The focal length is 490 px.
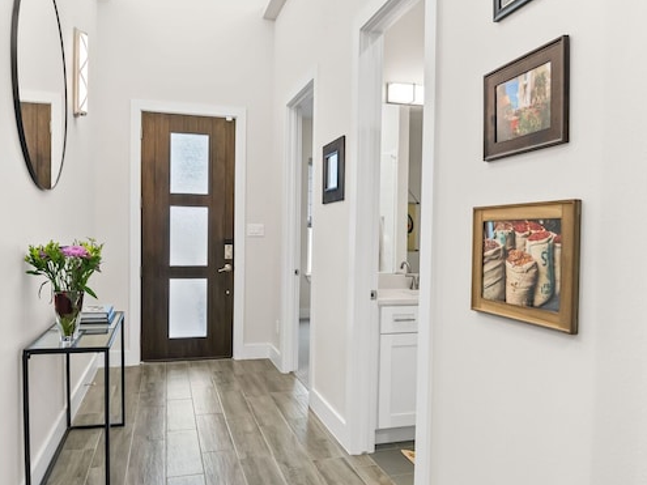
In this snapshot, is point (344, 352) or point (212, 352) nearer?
point (344, 352)

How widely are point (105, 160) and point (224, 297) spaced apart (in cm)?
158

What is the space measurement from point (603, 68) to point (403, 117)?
8.08ft

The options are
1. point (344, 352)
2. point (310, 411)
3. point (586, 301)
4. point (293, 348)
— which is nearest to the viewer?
point (586, 301)

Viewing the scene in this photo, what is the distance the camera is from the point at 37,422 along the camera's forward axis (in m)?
2.18

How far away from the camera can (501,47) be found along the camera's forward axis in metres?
1.54

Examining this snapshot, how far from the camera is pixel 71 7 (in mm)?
3033

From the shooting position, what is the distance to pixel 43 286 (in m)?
2.36

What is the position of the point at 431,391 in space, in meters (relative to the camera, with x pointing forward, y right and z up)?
(1.88, 0.41, -0.56)

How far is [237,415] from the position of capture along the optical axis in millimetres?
3133

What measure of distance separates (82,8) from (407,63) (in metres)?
2.37

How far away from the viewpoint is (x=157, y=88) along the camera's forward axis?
428cm

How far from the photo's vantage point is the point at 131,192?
4.17 meters

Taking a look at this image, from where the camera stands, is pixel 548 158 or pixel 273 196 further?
pixel 273 196

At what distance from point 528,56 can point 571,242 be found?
1.77 feet

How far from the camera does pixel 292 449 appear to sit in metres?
2.69

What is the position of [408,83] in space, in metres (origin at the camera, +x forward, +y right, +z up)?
(3.67, 0.62, 1.17)

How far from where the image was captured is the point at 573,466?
49.8 inches

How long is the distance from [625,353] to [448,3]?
1.33 metres

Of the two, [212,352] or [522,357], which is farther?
[212,352]

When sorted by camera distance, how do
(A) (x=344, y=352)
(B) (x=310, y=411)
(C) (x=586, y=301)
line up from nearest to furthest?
(C) (x=586, y=301), (A) (x=344, y=352), (B) (x=310, y=411)

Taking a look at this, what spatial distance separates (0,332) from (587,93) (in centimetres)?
197

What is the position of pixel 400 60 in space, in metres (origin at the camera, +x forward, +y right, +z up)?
(3.65, 0.56, 1.33)
